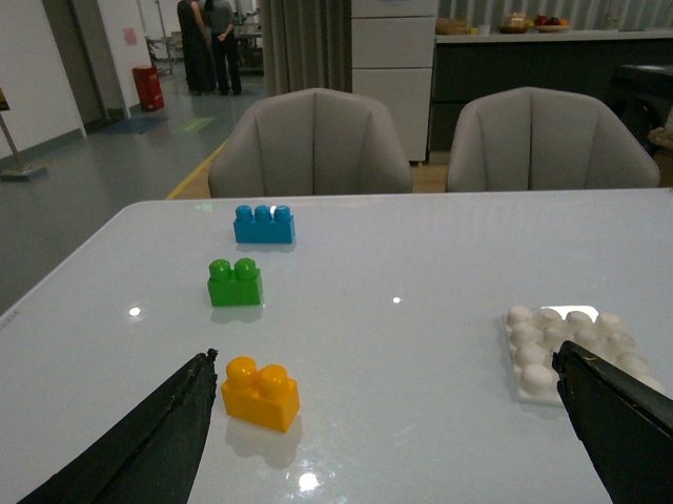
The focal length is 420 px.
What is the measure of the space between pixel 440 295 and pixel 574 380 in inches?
18.91

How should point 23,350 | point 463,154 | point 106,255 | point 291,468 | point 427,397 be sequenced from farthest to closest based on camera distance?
point 463,154, point 106,255, point 23,350, point 427,397, point 291,468

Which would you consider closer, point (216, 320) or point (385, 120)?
point (216, 320)

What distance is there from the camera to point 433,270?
2.048ft

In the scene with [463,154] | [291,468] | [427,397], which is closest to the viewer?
[291,468]

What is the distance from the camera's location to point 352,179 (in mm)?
1048

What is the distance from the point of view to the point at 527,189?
105.3 cm

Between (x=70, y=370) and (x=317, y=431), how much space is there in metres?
0.291

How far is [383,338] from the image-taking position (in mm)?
490

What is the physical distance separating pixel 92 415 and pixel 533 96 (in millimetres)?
1120

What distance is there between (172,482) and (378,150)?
966 mm

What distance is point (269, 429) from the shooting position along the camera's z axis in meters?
0.381

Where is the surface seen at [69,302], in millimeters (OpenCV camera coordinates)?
(-368, 62, 574)

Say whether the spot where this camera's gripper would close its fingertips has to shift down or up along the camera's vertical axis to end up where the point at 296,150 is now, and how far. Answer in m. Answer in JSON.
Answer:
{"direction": "up", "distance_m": 0.292}

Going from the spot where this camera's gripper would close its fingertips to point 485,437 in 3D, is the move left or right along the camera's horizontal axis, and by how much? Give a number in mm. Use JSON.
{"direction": "right", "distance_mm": 123}

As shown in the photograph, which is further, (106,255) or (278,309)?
(106,255)

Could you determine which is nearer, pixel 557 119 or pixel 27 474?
pixel 27 474

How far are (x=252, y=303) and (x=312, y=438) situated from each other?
0.728ft

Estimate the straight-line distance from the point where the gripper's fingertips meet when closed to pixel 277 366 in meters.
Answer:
0.292

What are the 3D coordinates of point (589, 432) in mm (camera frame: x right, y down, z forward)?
(54, 37, 88)

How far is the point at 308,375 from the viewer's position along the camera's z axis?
44.1 centimetres

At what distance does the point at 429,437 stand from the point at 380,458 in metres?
0.050

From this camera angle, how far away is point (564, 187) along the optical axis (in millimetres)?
1034

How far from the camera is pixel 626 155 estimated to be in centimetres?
96.0

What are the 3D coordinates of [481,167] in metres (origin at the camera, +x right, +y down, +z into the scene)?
(0.347, -0.219, 1.008)

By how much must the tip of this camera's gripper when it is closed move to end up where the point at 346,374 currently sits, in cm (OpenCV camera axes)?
(0.1, 10.1, 34.0)

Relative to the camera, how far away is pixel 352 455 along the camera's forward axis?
1.178ft
